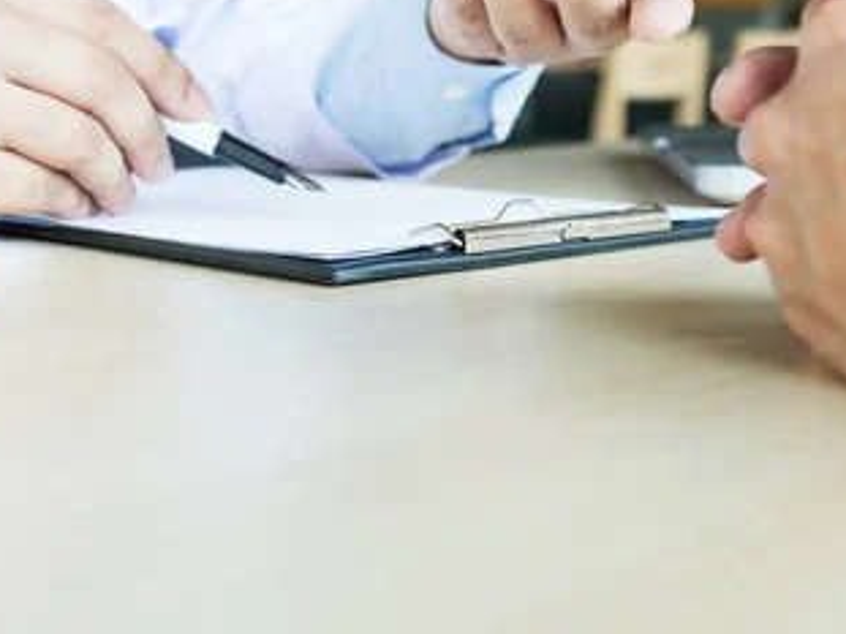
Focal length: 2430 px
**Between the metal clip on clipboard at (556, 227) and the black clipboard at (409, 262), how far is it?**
0.078 m

